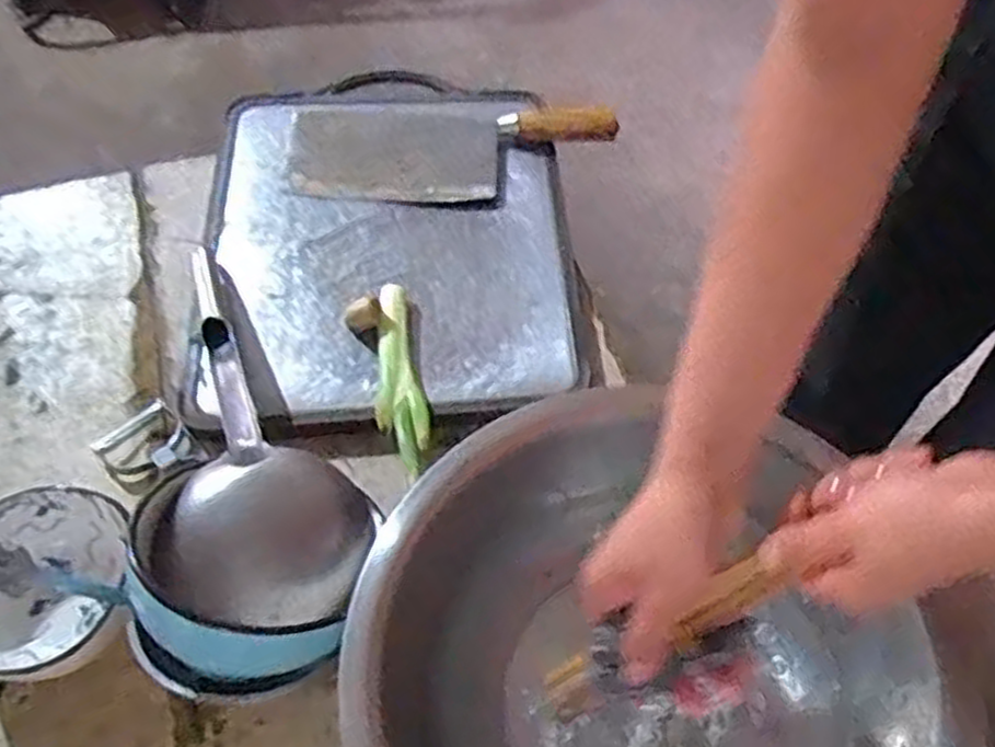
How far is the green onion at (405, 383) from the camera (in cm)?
61.6
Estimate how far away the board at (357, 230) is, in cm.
71.1
